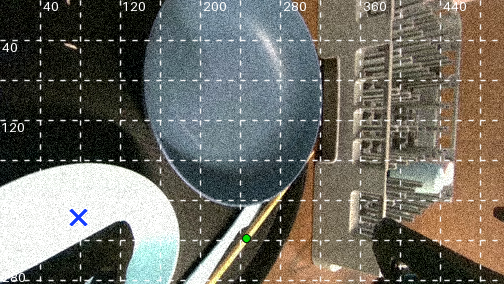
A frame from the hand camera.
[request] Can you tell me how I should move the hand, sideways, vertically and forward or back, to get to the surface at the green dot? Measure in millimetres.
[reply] Getting the fingertips onto the surface at the green dot requires moving 7 millimetres left, 143 millimetres down and 131 millimetres forward.
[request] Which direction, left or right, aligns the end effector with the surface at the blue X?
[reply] Measured against the claw, the surface at the blue X lies left.
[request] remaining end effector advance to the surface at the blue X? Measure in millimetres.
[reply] The surface at the blue X lies ahead of the gripper tips, along the gripper axis, by 64 millimetres.
